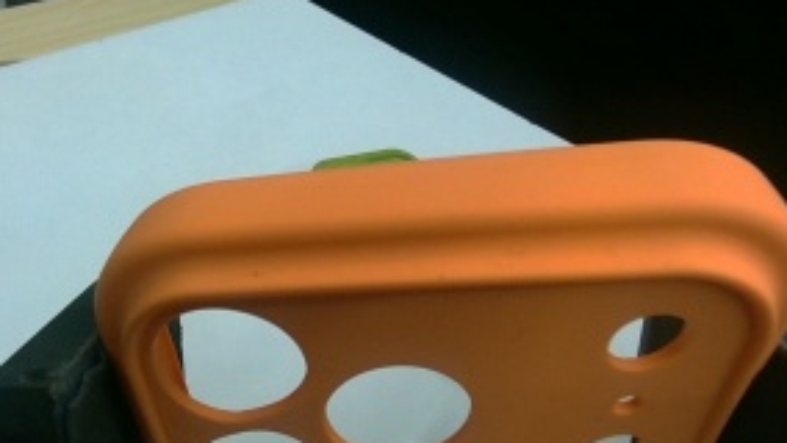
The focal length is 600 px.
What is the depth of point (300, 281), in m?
0.061
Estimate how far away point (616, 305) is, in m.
0.062
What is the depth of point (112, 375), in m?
0.074
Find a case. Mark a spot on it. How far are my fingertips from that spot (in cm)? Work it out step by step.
Where the fingertips would meet: at (408, 297), depth ≈ 11.4 cm
Case: at (464, 286), depth ≈ 6.0 cm
Forward = object depth - fingertip depth = 6.0 - 11.4 = -5.4 cm
Right of the fingertips ≈ 0.1 cm
Down from the fingertips ≈ -0.5 cm
Total distance = sqrt(forward^2 + right^2 + down^2) = sqrt((-5.4)^2 + 0.1^2 + (-0.5)^2) = 5.4 cm
